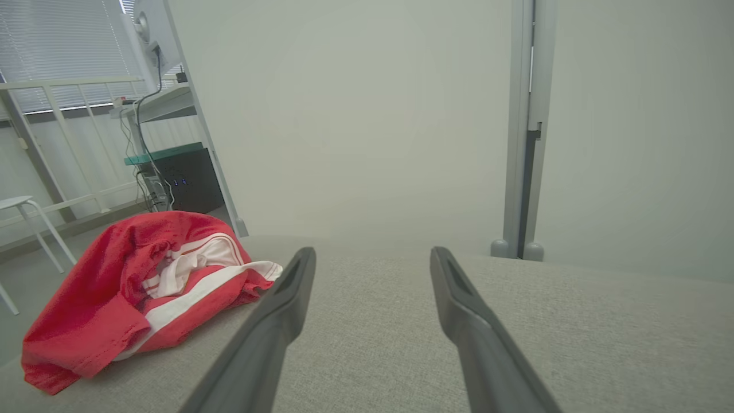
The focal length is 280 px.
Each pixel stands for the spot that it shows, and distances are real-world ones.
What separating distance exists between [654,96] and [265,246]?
707 mm

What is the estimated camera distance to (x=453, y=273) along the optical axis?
0.091 m

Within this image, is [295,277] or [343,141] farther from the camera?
[343,141]

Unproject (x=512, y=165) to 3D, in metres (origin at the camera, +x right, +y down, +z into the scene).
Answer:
(0.306, -0.135, 0.589)

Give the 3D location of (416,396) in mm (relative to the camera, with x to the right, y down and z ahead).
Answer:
(35, 119, 201)

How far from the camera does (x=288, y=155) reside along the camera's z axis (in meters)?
0.869

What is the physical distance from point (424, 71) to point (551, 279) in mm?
487

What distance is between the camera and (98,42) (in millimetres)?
2071

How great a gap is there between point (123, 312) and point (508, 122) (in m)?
0.667

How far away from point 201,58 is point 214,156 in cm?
30.9

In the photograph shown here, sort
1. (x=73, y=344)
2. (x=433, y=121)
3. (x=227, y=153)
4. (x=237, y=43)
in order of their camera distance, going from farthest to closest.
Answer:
(x=227, y=153), (x=237, y=43), (x=433, y=121), (x=73, y=344)

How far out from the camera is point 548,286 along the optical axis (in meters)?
0.303

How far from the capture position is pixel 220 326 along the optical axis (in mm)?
307

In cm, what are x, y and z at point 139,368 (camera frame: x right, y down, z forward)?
(-22.2, 13.6, 26.9)

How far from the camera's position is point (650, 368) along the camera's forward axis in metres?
0.194

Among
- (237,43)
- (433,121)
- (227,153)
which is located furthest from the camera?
(227,153)

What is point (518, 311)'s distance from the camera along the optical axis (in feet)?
0.876

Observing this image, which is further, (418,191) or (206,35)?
(206,35)

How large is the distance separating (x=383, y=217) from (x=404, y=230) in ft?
0.224

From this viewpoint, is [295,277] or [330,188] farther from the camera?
[330,188]

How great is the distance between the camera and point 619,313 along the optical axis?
25.1 cm

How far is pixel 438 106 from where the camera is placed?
2.000 feet

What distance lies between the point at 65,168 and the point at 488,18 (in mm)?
2700
